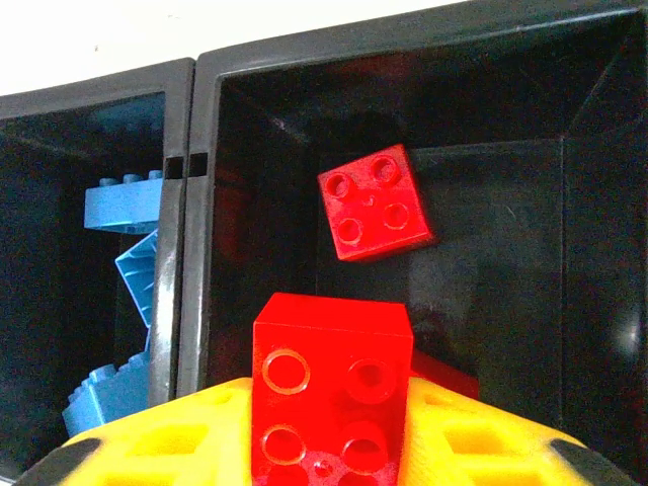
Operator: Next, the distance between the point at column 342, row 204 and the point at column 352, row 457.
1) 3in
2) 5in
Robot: 1)
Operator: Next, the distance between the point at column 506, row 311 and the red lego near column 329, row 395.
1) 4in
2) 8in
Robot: 1)
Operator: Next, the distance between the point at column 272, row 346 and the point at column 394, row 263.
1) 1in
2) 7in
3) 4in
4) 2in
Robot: 3)
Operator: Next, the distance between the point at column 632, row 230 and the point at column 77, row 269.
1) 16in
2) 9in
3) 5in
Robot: 2)
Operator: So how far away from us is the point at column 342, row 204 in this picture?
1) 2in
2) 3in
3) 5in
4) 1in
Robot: 3)
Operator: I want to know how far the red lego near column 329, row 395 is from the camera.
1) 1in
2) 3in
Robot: 2)
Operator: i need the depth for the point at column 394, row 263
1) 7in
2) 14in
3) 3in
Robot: 1)
